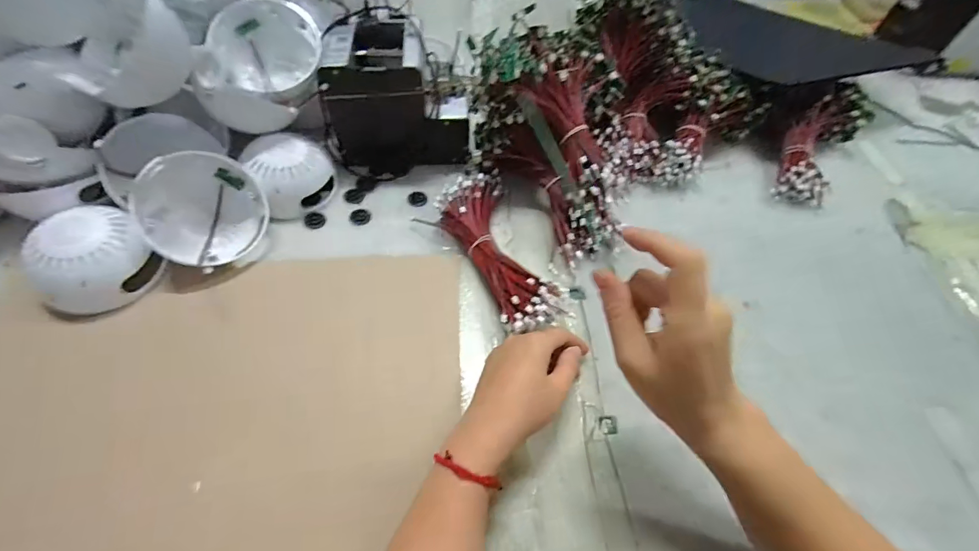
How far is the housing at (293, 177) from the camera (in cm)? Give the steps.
Edge pixels: (270, 134), (315, 210)
Physical span ≈ 10.7 cm
Span in pixels = sqrt((315 - 270)^2 + (210 - 134)^2) = 88 px
Focal length ≈ 420 px
Depth = focal length * physical span / span in pixels = 420 * 10.7 / 88 = 51.1 cm
